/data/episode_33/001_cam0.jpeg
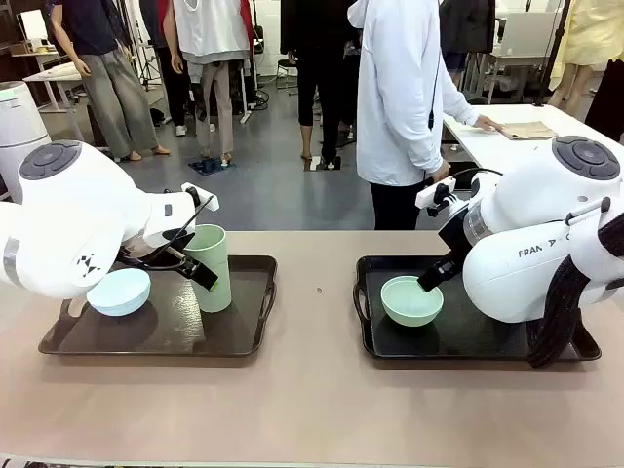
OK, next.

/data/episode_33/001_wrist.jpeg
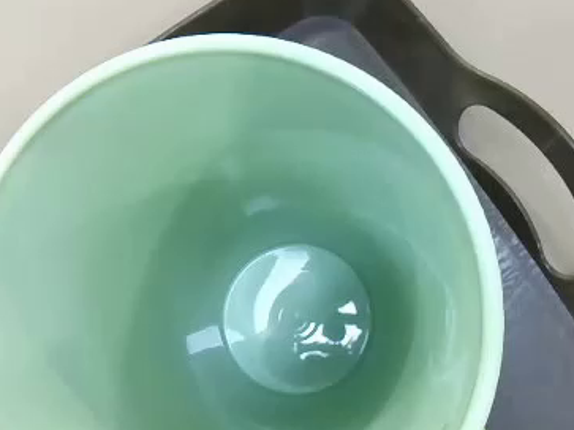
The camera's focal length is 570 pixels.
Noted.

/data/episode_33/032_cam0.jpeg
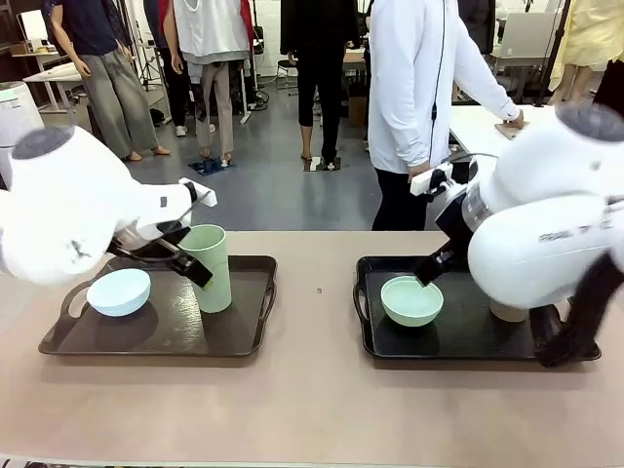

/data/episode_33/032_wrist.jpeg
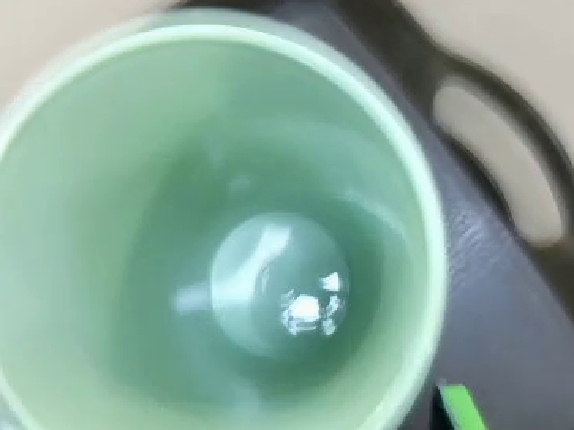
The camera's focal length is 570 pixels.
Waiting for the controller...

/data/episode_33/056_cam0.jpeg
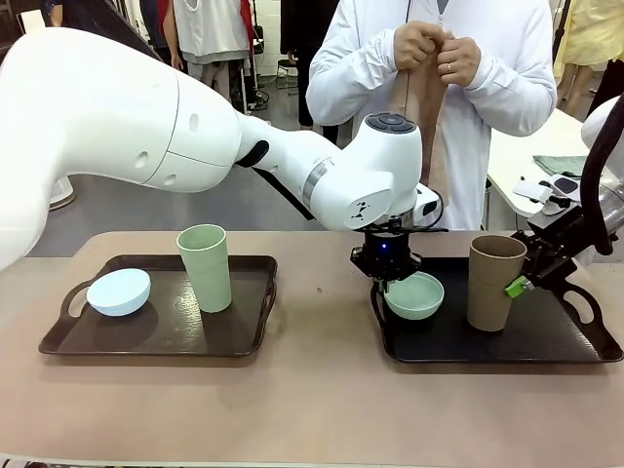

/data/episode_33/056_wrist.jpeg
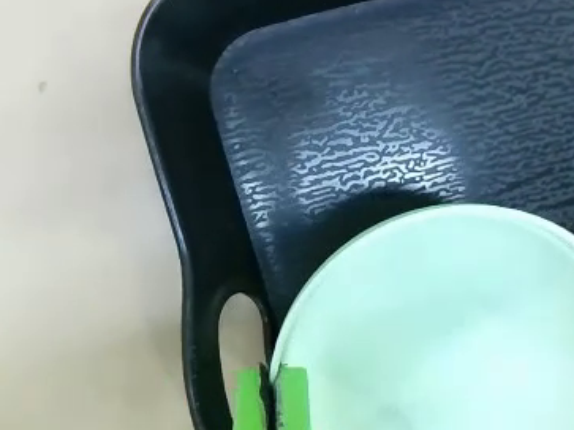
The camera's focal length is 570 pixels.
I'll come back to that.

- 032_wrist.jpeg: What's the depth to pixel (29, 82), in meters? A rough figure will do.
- around 0.28 m
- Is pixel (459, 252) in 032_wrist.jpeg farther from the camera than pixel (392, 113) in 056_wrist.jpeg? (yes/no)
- yes
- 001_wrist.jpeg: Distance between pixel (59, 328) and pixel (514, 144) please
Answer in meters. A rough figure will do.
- around 0.21 m
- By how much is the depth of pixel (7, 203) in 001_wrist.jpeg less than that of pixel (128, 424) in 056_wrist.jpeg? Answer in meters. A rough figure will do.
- 0.11 m
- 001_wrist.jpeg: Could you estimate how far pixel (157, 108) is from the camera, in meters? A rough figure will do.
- around 0.10 m
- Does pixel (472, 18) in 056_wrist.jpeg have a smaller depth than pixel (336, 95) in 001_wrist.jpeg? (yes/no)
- no
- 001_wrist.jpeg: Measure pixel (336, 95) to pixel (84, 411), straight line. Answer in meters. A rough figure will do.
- around 0.08 m
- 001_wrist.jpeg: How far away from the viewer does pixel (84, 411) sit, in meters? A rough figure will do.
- around 0.11 m
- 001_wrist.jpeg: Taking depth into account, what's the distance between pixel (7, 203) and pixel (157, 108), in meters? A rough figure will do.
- around 0.03 m
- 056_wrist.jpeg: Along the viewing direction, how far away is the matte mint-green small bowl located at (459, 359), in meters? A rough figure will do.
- around 0.17 m
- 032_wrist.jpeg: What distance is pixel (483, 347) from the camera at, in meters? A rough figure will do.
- around 0.24 m
